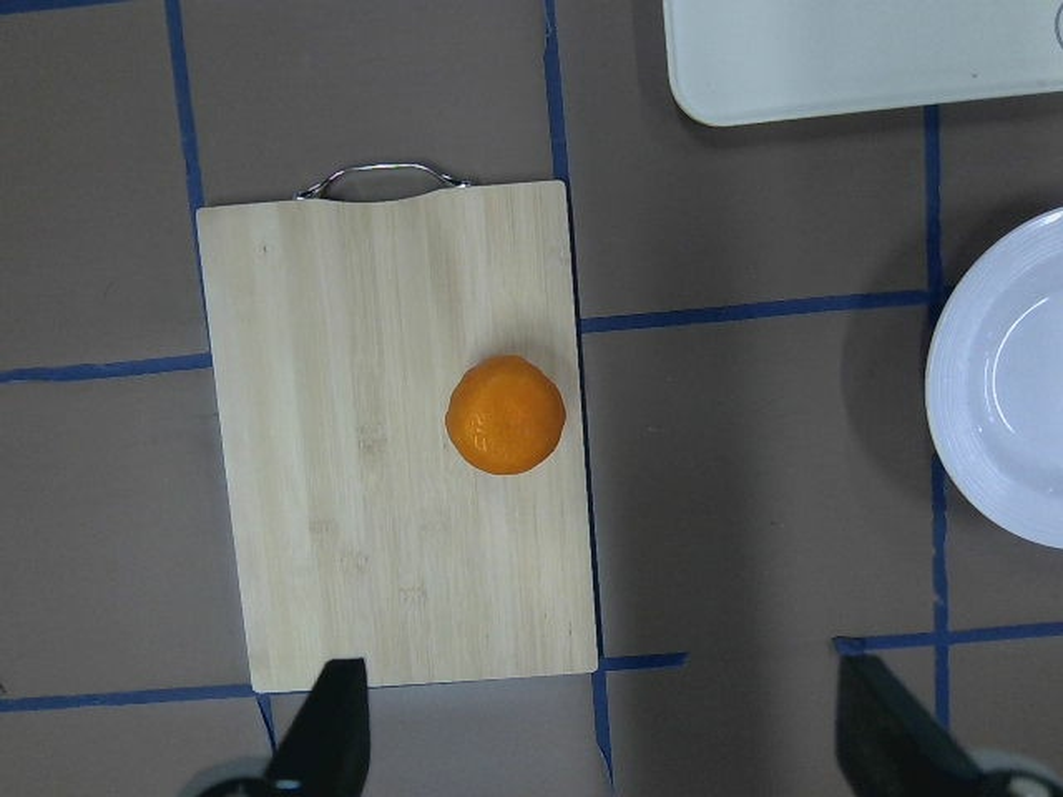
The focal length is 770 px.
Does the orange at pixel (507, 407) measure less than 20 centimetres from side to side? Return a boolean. True
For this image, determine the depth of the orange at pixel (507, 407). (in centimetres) About 44.5 centimetres
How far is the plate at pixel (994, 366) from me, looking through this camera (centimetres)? About 50.3 centimetres
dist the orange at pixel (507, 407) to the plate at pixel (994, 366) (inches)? About 12.7 inches
